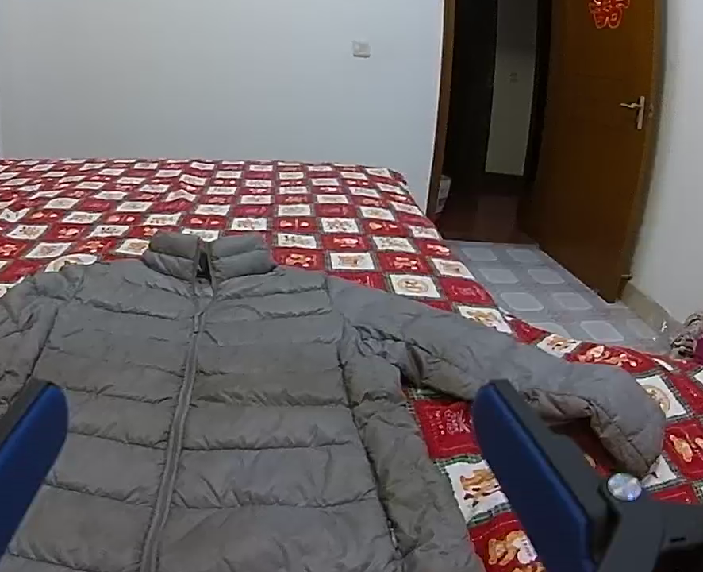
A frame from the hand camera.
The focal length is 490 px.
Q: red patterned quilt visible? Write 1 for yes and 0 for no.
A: 1
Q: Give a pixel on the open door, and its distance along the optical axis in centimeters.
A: (597, 85), 222 centimetres
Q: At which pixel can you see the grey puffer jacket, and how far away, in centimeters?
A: (217, 419), 44 centimetres
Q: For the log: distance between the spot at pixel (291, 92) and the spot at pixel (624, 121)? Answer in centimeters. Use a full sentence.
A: The distance from the spot at pixel (291, 92) to the spot at pixel (624, 121) is 174 centimetres.
